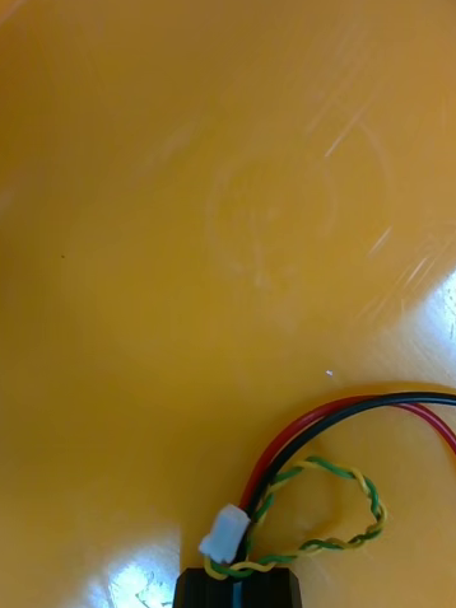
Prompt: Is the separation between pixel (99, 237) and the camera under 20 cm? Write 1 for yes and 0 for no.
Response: 1

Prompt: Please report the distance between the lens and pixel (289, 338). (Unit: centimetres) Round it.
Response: 10 cm

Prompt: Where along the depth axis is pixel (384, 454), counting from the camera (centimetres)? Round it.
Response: 10 cm

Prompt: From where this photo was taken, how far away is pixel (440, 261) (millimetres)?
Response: 96 mm

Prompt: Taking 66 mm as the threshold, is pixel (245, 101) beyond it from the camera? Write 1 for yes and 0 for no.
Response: 1

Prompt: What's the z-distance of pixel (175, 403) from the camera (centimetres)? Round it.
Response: 10 cm

